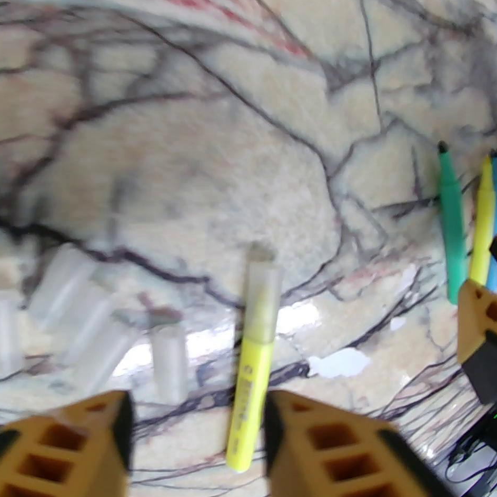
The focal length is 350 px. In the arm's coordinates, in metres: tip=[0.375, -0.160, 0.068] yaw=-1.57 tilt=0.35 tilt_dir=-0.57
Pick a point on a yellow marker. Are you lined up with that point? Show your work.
Yellow marker: at (264, 286)
Going straight down, the gripper lands at: (153, 313)
Offset right in the image ≈ 0.047 m
Offset up in the image ≈ 0.013 m
Image right, in the arm's axes = (cos(yaw), sin(yaw)) = (cos(-1.57), sin(-1.57)) = (0.001, -1.000)
Image up, in the arm's axes = (-sin(yaw), cos(yaw)) = (1.000, 0.001)
Move = offset right × image right + offset up × image up = 0.047 × (0.001, -1.000) + 0.013 × (1.000, 0.001) = (0.013, -0.047) m
Target = tip + move = (0.375, -0.160) + (0.013, -0.047) = (0.388, -0.207) m
Length of the move = √(0.013² + (-0.047)²) = 0.049 m
Lined up (within 0.02 m)? 0.049 ≥ 0.02, so no
